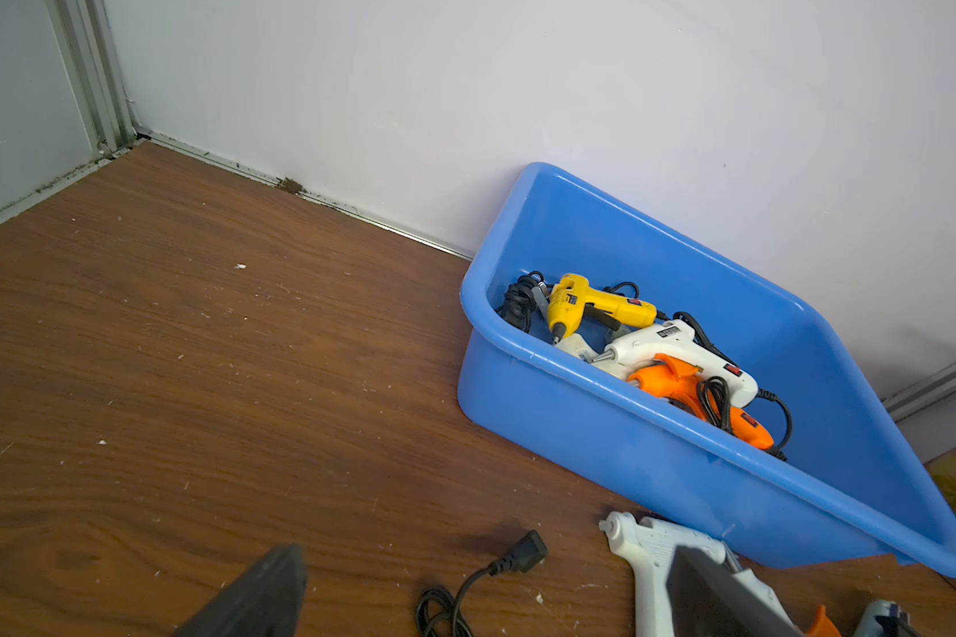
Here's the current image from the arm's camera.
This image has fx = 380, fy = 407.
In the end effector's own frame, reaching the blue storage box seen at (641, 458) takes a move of 12 centimetres to the right, 12 centimetres down and 15 centimetres forward.
